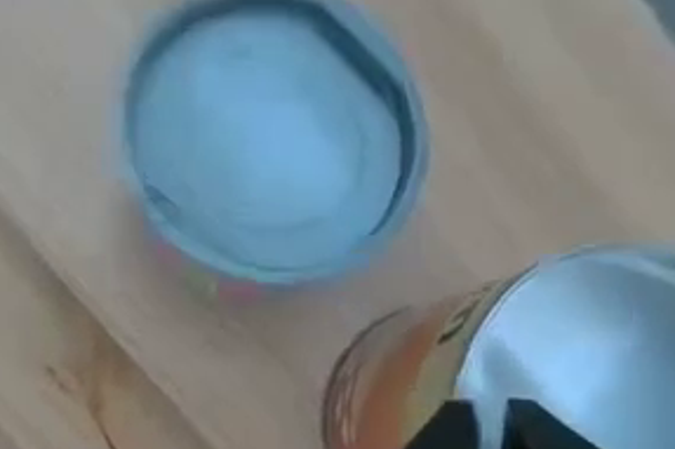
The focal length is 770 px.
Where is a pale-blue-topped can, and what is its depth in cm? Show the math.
Position in the image: (273, 125)
Edges: (128, 159), (420, 110)
Size in pixels = sqrt((420 - 128)^2 + (159 - 110)^2) = 296 px
True size ≈ 6.0 cm
Distance from the camera = focal length * true size / size in pixels = 770 * 6.0 / 296 = 15.6 cm
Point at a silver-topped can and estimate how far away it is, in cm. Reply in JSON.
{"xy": [631, 384], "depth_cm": 13.6}
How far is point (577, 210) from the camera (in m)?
0.236
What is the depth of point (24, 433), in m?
0.223
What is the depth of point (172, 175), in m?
0.149
